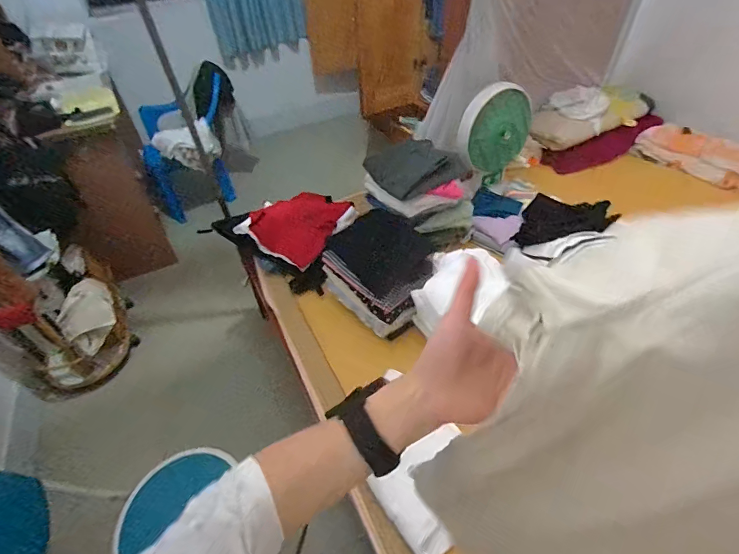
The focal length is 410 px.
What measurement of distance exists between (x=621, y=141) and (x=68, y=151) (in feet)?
6.909

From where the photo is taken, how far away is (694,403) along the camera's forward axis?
0.767 feet

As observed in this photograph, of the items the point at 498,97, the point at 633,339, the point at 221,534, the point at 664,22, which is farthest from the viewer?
the point at 664,22

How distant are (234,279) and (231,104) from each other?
1.199m

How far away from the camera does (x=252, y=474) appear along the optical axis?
327mm

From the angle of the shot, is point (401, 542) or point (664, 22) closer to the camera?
point (401, 542)

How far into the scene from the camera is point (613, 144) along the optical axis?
1626 millimetres

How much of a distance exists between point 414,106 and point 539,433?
2417 millimetres

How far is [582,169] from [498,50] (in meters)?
0.644

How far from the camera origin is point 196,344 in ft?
5.870

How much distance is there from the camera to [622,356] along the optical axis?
245 mm

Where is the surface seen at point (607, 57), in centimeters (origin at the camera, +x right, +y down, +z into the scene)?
(104.8, -96.6, 178.8)

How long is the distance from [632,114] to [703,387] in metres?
1.724

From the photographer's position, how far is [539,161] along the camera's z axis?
1638mm

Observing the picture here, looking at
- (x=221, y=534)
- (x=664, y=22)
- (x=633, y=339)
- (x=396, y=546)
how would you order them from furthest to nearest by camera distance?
(x=664, y=22) > (x=396, y=546) > (x=221, y=534) > (x=633, y=339)

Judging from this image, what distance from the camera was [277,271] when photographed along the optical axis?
1.287 meters

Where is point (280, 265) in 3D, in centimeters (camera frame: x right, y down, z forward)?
(-27.9, -3.7, 128.4)

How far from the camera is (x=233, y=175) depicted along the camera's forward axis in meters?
2.550

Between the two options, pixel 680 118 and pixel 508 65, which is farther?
pixel 680 118

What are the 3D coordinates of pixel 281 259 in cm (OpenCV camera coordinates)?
(-27.8, -5.7, 128.8)

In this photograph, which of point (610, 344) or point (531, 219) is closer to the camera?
point (610, 344)

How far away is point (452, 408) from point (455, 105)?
128.9 centimetres

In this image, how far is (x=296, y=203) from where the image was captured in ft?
4.794
